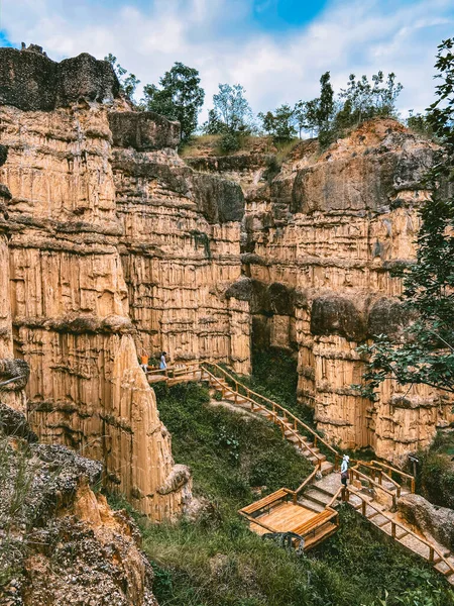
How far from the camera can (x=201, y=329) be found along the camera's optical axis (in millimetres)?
22031

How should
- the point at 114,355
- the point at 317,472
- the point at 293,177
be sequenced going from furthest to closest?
the point at 293,177
the point at 317,472
the point at 114,355

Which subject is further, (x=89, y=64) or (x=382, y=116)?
(x=382, y=116)

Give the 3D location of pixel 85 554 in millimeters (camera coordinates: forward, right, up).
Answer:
(4422, -1333, -2366)

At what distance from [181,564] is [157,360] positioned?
12.6 metres

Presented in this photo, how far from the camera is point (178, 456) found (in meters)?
15.0

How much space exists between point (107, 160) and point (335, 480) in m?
12.6

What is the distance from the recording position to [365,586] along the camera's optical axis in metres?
11.4

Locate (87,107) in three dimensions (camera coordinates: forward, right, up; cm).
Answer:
(1341, -398, 557)

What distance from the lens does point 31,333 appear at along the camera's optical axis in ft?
42.2

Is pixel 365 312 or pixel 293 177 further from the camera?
pixel 293 177

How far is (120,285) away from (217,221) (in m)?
9.48

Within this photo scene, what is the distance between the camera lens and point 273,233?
82.5 feet

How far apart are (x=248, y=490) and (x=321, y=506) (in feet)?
7.35

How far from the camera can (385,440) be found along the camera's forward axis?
18.1 metres

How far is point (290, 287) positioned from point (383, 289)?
623cm

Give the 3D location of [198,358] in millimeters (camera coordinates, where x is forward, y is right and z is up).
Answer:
(20750, -1268, -2426)

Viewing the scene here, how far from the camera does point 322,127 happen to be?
93.2ft

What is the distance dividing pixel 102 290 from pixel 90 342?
151cm

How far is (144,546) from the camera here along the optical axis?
7.62 m

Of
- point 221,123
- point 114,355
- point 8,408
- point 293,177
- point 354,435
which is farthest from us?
point 221,123

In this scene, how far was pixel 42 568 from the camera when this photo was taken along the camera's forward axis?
13.4 ft

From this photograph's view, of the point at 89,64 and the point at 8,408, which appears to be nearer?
the point at 8,408
